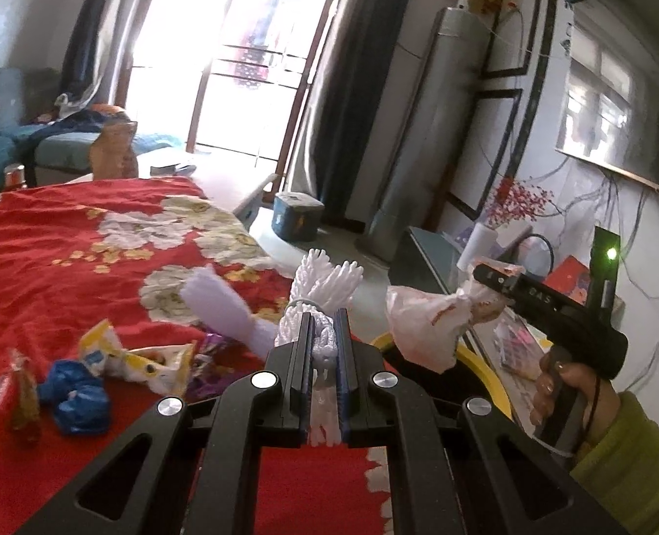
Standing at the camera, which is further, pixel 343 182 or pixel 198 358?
pixel 343 182

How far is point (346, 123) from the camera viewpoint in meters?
1.801

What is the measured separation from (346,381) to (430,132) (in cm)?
184.0

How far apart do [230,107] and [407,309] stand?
2399 millimetres

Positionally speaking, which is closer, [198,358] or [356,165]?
[198,358]

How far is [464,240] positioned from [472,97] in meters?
1.055

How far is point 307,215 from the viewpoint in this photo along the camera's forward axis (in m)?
1.827

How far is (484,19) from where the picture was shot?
52.78 inches

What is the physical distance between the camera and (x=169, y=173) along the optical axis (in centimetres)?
113.9

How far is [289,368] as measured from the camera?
8.8cm

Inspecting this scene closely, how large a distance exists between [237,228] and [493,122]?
1639 mm

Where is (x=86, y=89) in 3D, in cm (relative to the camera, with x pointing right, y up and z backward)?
(-188.9, 136.2, -144.7)

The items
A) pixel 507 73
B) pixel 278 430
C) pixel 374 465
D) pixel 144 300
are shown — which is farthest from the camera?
pixel 507 73

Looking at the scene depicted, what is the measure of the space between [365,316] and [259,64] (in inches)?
79.13

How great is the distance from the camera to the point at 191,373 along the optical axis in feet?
0.770

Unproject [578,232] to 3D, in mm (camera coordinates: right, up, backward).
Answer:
(870, 107, -780)

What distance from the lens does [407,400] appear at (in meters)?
0.070

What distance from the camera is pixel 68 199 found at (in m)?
0.419

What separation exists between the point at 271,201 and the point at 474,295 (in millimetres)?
2206

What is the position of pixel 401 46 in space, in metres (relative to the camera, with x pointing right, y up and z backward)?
(0.511, 1.503, -1.617)

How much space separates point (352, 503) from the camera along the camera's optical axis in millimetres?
180

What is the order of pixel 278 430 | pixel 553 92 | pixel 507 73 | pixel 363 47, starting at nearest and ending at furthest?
1. pixel 278 430
2. pixel 553 92
3. pixel 507 73
4. pixel 363 47

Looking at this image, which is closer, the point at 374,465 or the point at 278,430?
the point at 278,430
